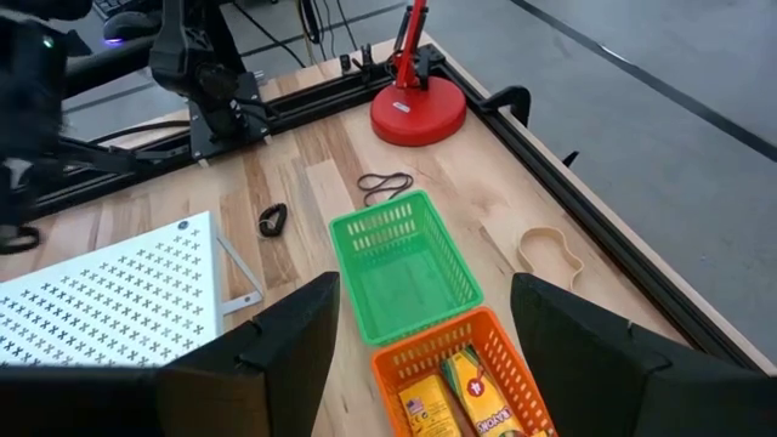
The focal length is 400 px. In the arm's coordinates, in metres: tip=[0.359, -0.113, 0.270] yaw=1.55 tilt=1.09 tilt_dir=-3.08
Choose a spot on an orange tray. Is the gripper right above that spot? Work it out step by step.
Orange tray: at (406, 362)
Spot straight below the gripper: below the picture
Offset right in the picture ≈ -0.033 m
Offset up in the picture ≈ 0.080 m
Picture right, in the arm's axes = (cos(yaw), sin(yaw)) = (cos(1.55), sin(1.55)) = (0.021, 1.000)
Picture up, in the arm's axes = (-sin(yaw), cos(yaw)) = (-1.000, 0.021)
Move = offset right × picture right + offset up × picture up = -0.033 × (0.021, 1.000) + 0.080 × (-1.000, 0.021) = (-0.081, -0.031) m
Target = tip + move = (0.359, -0.113) + (-0.081, -0.031) = (0.278, -0.144) m
Length of the move = √((-0.081)² + (-0.031)²) = 0.087 m
Lined up (within 0.02 m)? 0.087 ≥ 0.02, so no
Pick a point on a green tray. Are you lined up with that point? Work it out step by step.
Green tray: at (410, 284)
Spot straight below the gripper: below the picture
Offset right in the picture ≈ -0.028 m
Offset up in the picture ≈ 0.177 m
Picture right, in the arm's axes = (cos(yaw), sin(yaw)) = (cos(1.55), sin(1.55)) = (0.021, 1.000)
Picture up, in the arm's axes = (-sin(yaw), cos(yaw)) = (-1.000, 0.021)
Move = offset right × picture right + offset up × picture up = -0.028 × (0.021, 1.000) + 0.177 × (-1.000, 0.021) = (-0.178, -0.024) m
Target = tip + move = (0.359, -0.113) + (-0.178, -0.024) = (0.181, -0.137) m
Length of the move = √((-0.178)² + (-0.024)²) = 0.180 m
Lined up (within 0.02 m)? 0.180 ≥ 0.02, so no
